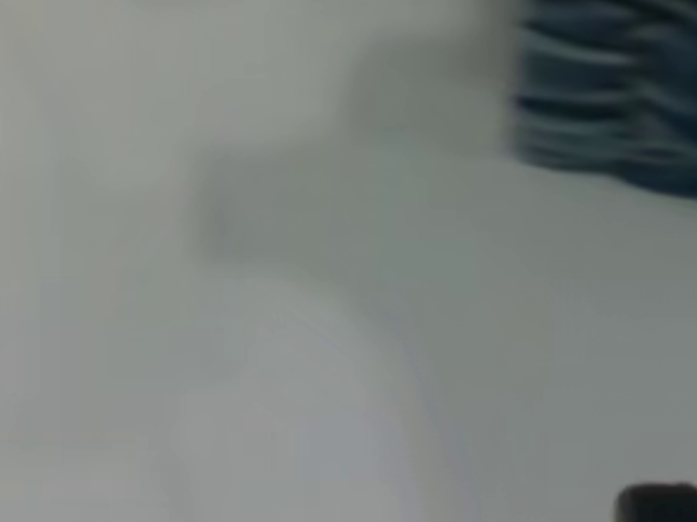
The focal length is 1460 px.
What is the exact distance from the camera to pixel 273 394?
263mm

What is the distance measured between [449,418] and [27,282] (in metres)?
0.08

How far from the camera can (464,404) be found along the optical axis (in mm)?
259

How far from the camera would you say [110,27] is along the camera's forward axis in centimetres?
26.0

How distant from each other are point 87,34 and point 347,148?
50mm

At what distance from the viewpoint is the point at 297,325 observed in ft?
0.86

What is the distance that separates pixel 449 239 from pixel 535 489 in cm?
4.7

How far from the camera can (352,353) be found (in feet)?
0.85

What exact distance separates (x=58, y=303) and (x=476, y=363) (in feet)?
0.25

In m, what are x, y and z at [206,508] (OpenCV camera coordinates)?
(-0.026, 0.045, 0.267)

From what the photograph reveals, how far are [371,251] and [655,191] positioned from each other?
0.05 m

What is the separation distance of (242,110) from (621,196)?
2.68 inches

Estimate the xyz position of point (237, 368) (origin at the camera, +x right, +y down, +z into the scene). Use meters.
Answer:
(-0.020, 0.019, 0.263)

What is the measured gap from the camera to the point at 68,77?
10.29 inches

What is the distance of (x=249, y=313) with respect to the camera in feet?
0.86

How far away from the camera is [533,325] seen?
25.5cm

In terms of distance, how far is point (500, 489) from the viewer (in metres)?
0.26

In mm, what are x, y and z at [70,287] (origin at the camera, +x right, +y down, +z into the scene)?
(-50, 5, 265)
